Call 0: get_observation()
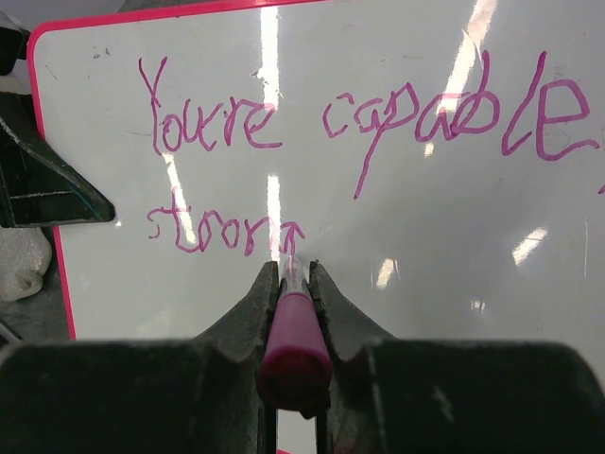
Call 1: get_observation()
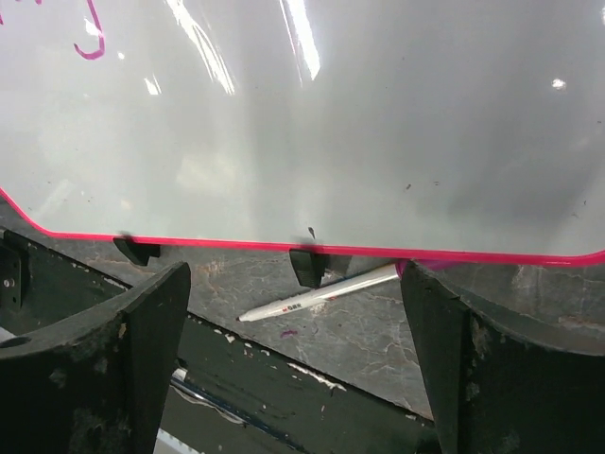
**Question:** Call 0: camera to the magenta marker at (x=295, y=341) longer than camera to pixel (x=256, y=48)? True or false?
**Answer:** False.

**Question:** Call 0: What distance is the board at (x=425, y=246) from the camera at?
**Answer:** Approximately 0.194 m.

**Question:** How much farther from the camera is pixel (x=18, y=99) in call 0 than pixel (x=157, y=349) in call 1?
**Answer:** 0.160 m.

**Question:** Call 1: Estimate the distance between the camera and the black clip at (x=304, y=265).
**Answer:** Approximately 0.211 m.

